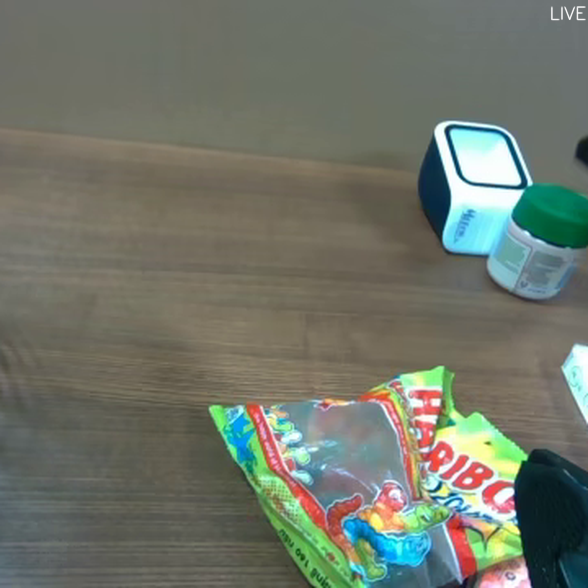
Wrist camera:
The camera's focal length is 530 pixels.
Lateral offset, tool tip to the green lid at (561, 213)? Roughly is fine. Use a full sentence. Taken left-right from the claw, the green lid at (561, 213) is located 25 centimeters right.
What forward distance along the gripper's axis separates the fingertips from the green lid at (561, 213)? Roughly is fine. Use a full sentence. Counting only the direction the gripper points, the green lid at (561, 213) is ahead of the jaw tips by 34 centimeters.
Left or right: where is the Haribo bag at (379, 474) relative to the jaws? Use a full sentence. The Haribo bag at (379, 474) is positioned to the gripper's right.
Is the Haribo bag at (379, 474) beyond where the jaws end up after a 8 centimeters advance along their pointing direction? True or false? True
